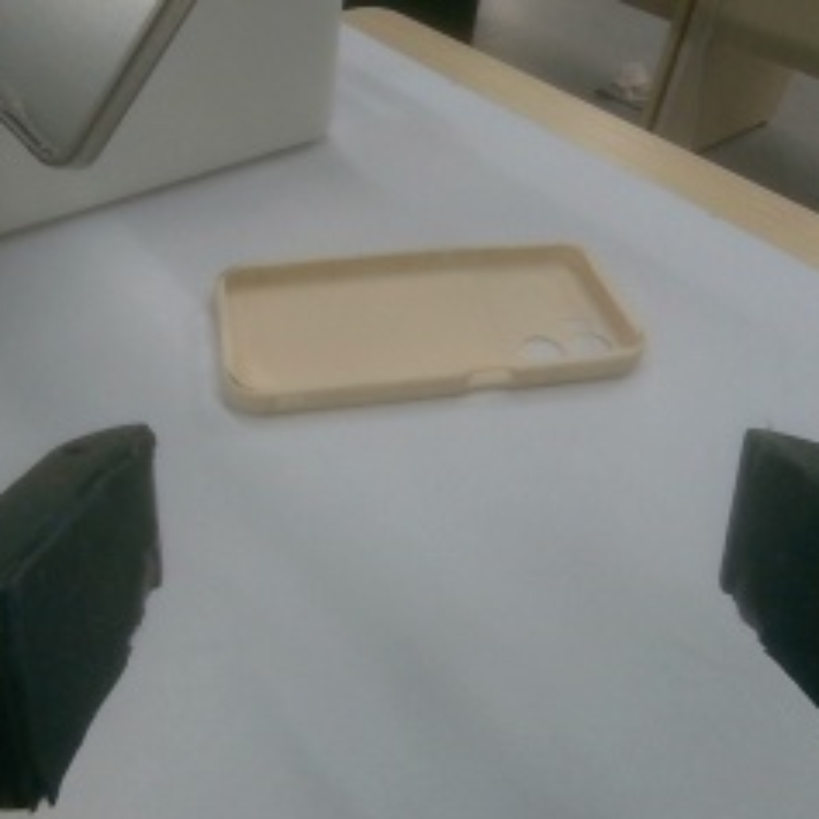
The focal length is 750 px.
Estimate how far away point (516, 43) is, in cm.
197.2
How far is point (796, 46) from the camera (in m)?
1.555
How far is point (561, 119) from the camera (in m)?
0.515
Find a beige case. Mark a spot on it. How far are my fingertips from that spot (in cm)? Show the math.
Where the fingertips would meet: at (435, 457), depth ~ 11.2 cm
Beige case: at (347, 333), depth ~ 30.7 cm
Ahead = object depth - fingertip depth = 30.7 - 11.2 = 19.5 cm
Right of the fingertips ~ -2.0 cm
Down from the fingertips ~ -3.9 cm
Total distance = sqrt(ahead**2 + right**2 + down**2) = sqrt(19.5**2 + (-2.0)**2 + (-3.9)**2) = 20.0 cm
